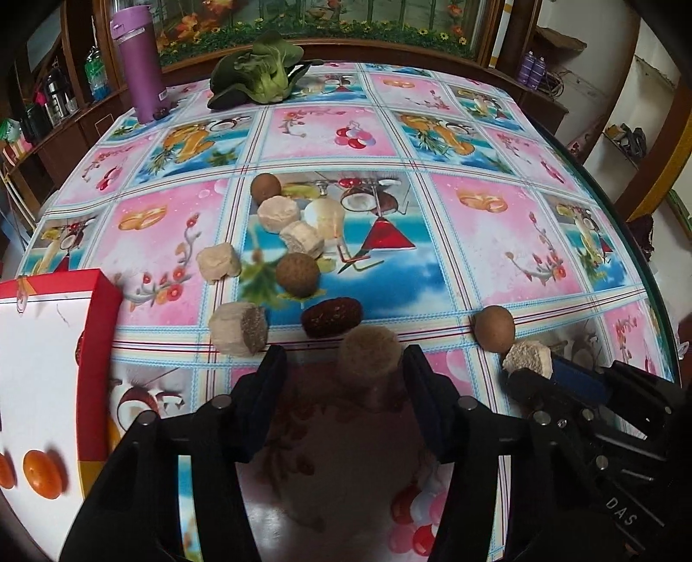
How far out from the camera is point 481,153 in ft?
0.808

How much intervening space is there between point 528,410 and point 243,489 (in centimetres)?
15.5

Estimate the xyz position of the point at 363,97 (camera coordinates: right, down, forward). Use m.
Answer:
(0.028, -0.262, 0.303)

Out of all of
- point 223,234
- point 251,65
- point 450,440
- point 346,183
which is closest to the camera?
point 450,440

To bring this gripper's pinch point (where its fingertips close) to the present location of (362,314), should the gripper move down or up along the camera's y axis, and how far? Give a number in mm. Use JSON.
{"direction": "up", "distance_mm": 19}

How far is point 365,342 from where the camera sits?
0.340 ft

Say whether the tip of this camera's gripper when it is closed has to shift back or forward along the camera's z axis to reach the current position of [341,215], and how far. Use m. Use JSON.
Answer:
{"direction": "forward", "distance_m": 0.045}

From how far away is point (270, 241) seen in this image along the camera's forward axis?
0.161 metres

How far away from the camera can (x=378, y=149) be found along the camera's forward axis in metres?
0.222

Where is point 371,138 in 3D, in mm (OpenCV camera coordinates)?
(28, -143, 232)

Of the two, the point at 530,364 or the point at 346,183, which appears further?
the point at 346,183

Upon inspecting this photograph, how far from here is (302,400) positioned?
0.115 metres

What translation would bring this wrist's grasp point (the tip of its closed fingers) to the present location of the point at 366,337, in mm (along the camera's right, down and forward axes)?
(9, -14, -26)

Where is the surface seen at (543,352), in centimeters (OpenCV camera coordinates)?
(10.2, 3.4, 10.4)

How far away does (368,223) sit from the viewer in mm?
173

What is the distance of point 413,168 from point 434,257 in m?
0.097

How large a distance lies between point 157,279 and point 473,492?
0.612ft

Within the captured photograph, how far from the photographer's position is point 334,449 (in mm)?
103

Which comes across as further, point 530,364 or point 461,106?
point 461,106

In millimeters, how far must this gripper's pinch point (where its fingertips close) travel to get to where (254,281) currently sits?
64

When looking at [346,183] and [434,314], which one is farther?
[346,183]

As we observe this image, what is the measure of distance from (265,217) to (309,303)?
0.061 m

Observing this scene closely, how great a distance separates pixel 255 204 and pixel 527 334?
0.668 ft

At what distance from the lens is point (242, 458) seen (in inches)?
2.39

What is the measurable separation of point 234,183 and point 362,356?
0.168 m

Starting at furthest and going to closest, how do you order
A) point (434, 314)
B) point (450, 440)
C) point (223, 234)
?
point (223, 234) → point (434, 314) → point (450, 440)

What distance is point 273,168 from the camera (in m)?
0.199
